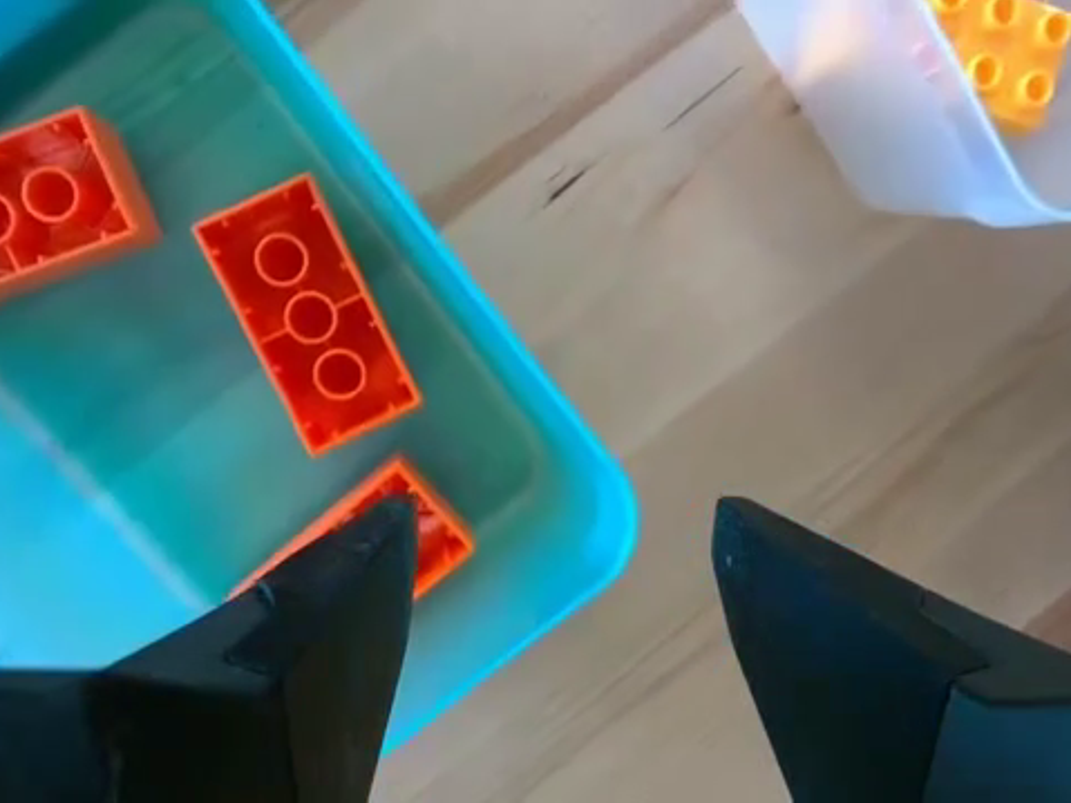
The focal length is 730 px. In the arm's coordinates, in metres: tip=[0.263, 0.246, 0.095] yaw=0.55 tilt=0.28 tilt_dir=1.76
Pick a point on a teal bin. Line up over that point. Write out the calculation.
Teal bin: pixel (562, 482)
Going straight down, the gripper lands at: (512, 439)
Gap right in the image ≈ 0.015 m
Gap up in the image ≈ -0.013 m
Image right, in the arm's axes = (cos(yaw), sin(yaw)) = (cos(0.55), sin(0.55)) = (0.853, 0.523)
Image up, in the arm's axes = (-sin(yaw), cos(yaw)) = (-0.523, 0.853)
Move = gap right × image right + gap up × image up = 0.015 × (0.853, 0.523) + (-0.013) × (-0.523, 0.853) = (0.020, -0.003) m
Goal = tip + move = (0.263, 0.246) + (0.020, -0.003) = (0.283, 0.243) m
Length of the move = √(0.020² + (-0.003)²) = 0.02022 m
Lined up already (within 0.02 m)? 0.02022 ≥ 0.02, so no
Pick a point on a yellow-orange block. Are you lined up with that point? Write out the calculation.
Yellow-orange block: pixel (1002, 43)
Going straight down, the gripper lands at: (512, 439)
Gap right in the image ≈ 0.132 m
Gap up in the image ≈ 0.109 m
Image right, in the arm's axes = (cos(yaw), sin(yaw)) = (cos(0.55), sin(0.55)) = (0.853, 0.523)
Image up, in the arm's axes = (-sin(yaw), cos(yaw)) = (-0.523, 0.853)
Move = gap right × image right + gap up × image up = 0.132 × (0.853, 0.523) + 0.109 × (-0.523, 0.853) = (0.056, 0.162) m
Goal = tip + move = (0.263, 0.246) + (0.056, 0.162) = (0.319, 0.408) m
Length of the move = √(0.056² + 0.162²) = 0.171 m
Lined up (within 0.02 m)? 0.171 ≥ 0.02, so no
